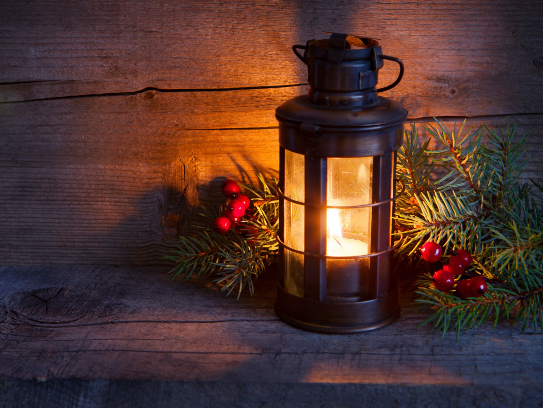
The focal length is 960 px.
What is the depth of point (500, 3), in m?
0.734
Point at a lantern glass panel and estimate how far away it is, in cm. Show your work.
Position in the image: (294, 221)
Endpoints: (294, 152), (294, 293)
Apparent size = 293 − 152 = 141 px
Actual size ≈ 10.0 cm
Depth = focal length × actual size / apparent size = 960 × 10.0 / 141 = 68.1 cm
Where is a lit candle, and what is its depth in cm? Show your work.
Position in the image: (345, 269)
Endpoints: (335, 209), (352, 300)
Apparent size = √((352 − 335)² + (300 − 209)²) = 93 px
Actual size ≈ 6.5 cm
Depth = focal length × actual size / apparent size = 960 × 6.5 / 93 = 67.1 cm
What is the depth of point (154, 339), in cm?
66.8
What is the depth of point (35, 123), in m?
0.773
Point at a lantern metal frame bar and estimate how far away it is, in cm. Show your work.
Position in the image: (315, 227)
Endpoints: (315, 157), (315, 299)
Apparent size = 299 − 157 = 142 px
Actual size ≈ 9.7 cm
Depth = focal length × actual size / apparent size = 960 × 9.7 / 142 = 65.6 cm
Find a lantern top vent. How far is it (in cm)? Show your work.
Position in the image: (342, 102)
Endpoints: (331, 156), (355, 36)
Apparent size = √((355 − 331)² + (156 − 36)²) = 122 px
Actual size ≈ 8.2 cm
Depth = focal length × actual size / apparent size = 960 × 8.2 / 122 = 64.5 cm
